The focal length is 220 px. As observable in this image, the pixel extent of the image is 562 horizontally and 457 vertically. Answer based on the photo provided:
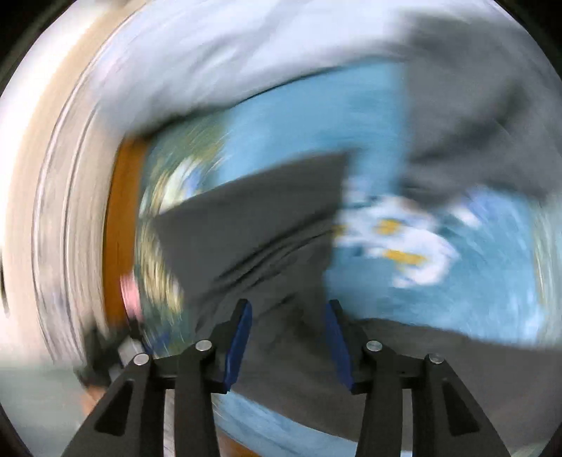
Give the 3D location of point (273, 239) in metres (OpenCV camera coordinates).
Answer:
(-0.014, -0.010, 0.271)

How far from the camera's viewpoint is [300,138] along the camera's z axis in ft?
0.973

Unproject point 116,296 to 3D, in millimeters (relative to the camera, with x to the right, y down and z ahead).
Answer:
(-638, 186, 618)

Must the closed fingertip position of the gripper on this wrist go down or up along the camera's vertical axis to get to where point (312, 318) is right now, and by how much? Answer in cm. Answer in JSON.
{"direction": "down", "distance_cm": 5.6}

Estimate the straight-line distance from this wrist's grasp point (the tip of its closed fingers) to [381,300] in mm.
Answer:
146

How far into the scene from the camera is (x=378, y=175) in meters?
0.232

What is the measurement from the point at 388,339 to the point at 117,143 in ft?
3.129

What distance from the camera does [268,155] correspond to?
33.1cm

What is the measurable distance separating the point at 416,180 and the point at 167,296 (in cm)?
58.7

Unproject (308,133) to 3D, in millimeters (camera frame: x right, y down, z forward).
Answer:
(34, -169, 290)

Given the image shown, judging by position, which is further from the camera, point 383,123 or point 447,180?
point 383,123

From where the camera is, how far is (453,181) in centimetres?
15.9

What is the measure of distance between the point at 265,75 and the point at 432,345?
0.494m

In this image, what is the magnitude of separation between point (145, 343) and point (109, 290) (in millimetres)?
239

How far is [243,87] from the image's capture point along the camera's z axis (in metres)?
0.350

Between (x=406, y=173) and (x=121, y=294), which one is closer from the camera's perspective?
(x=406, y=173)

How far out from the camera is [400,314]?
210mm

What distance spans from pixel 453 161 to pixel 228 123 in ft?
1.378

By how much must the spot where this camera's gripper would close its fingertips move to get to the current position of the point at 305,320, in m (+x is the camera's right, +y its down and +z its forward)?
(0.026, 0.060, 0.145)

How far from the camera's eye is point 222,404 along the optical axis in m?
0.370

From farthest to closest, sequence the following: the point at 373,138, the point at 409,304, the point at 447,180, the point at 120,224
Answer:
the point at 120,224 → the point at 373,138 → the point at 409,304 → the point at 447,180

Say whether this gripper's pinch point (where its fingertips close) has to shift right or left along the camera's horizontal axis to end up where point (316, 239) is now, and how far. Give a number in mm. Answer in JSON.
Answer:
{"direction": "right", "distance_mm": 38}

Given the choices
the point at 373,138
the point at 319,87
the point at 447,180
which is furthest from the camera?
the point at 319,87

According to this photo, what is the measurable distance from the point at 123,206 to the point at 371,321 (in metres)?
0.840

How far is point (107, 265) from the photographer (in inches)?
23.23

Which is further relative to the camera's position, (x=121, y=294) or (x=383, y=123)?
(x=121, y=294)

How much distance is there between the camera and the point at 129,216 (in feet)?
2.143
